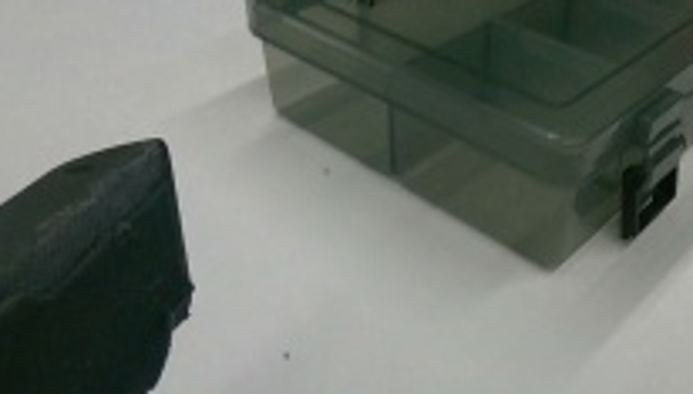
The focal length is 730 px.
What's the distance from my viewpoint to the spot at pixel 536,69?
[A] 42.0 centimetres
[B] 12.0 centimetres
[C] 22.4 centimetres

C

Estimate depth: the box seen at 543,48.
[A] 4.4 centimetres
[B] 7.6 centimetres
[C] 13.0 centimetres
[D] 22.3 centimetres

D

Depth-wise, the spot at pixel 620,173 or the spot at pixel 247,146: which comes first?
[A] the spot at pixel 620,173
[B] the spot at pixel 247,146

A

